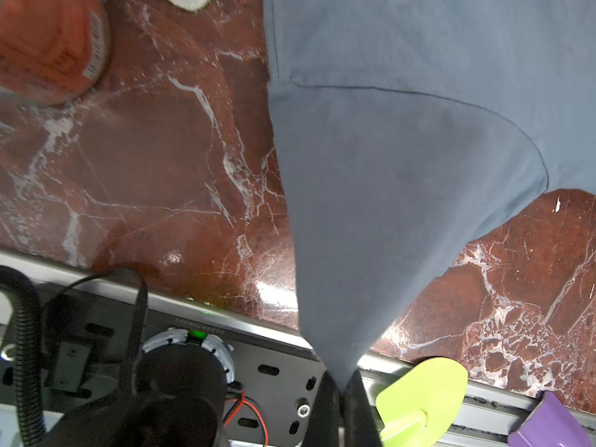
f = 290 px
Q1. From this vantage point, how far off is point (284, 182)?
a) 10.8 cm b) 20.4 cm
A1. b

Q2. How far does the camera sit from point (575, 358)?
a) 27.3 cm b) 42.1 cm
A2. a

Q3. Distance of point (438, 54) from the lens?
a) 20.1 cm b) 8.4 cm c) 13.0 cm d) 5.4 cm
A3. a

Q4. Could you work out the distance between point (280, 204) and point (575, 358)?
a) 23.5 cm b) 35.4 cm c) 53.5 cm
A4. b

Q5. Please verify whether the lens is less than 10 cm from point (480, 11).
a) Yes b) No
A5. b

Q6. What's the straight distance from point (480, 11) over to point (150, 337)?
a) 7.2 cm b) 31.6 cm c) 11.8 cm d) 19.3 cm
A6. b

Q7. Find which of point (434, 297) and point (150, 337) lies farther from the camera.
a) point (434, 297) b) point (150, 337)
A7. a

